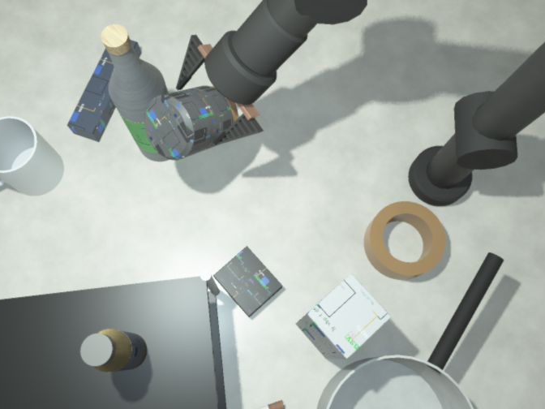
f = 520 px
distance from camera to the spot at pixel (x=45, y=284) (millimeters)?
Depth: 807 millimetres.
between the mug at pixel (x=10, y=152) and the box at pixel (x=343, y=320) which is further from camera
Farther: the mug
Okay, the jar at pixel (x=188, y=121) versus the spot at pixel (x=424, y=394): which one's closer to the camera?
The jar at pixel (x=188, y=121) is closest.
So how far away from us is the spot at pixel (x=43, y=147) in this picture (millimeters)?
777 millimetres, roughly.
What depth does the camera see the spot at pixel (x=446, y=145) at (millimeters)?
It's 756 millimetres away.
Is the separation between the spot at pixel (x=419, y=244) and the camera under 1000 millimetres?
yes
